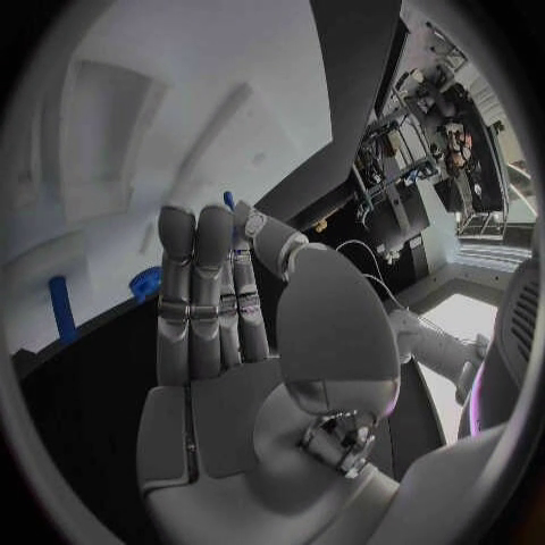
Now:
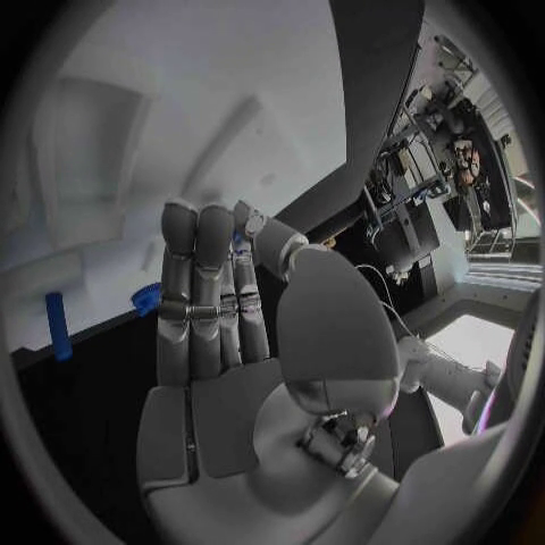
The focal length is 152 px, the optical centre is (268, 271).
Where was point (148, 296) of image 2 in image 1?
[145, 281]
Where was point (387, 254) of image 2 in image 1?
[378, 234]
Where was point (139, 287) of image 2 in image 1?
[137, 272]
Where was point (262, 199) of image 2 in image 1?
[255, 177]
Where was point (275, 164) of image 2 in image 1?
[265, 143]
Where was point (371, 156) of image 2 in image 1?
[358, 135]
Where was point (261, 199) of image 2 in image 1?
[254, 177]
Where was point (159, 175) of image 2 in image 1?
[161, 155]
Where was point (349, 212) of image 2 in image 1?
[339, 192]
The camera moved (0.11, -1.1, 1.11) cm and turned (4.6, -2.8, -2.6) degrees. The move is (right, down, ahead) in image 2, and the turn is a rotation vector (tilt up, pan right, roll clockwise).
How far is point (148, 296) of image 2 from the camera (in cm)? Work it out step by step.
Match in image 1: (145, 281)
Lens distortion: too large to triangulate
Depth by eye ~ 19.0 cm
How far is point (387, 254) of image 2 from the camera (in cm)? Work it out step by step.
Match in image 1: (378, 234)
Lens distortion: too large to triangulate
Depth by eye ~ 96.6 cm
